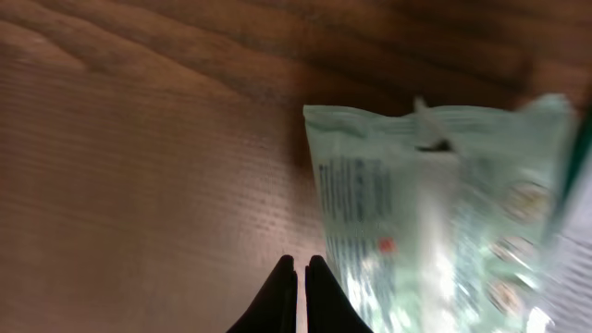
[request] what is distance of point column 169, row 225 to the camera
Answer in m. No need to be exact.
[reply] 0.14 m
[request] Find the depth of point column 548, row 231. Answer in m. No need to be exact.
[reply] 0.11 m
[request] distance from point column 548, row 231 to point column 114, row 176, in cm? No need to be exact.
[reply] 19 cm
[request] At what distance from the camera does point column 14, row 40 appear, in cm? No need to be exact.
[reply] 14 cm
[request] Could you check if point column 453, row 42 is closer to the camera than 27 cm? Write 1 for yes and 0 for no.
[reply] 1
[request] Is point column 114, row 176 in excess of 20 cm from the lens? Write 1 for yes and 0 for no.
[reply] 0
